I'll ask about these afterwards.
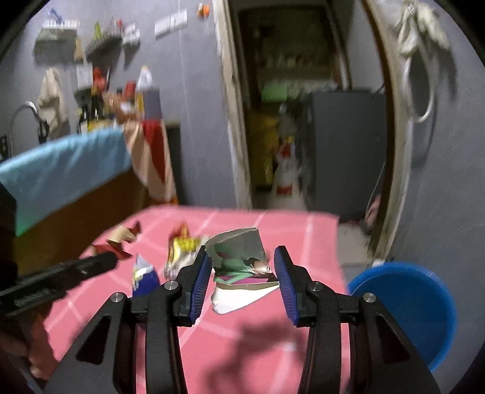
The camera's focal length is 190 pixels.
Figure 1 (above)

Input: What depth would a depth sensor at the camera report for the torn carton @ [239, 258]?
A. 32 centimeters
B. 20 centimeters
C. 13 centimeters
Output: C
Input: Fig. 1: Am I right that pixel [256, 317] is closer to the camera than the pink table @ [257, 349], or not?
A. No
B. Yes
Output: A
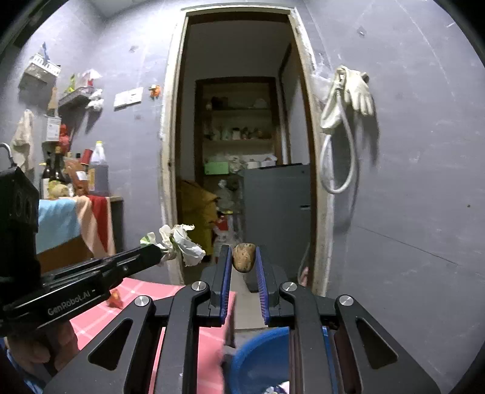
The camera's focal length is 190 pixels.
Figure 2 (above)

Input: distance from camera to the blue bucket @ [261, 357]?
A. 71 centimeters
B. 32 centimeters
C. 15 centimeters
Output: B
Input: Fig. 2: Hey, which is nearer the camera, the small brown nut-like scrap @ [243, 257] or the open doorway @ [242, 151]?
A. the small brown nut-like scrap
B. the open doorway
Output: A
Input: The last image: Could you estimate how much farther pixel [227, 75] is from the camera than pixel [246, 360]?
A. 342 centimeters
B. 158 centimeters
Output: B
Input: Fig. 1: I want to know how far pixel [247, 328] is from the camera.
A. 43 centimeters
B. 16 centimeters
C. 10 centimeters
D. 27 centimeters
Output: B
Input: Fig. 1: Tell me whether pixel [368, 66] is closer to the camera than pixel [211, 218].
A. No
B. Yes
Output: A
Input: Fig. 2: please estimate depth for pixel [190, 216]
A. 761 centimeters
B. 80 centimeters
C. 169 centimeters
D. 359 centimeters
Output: C
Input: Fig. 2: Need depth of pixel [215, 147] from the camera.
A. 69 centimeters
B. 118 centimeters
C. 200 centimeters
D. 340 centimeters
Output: C
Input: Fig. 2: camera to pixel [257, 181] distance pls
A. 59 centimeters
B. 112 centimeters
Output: B
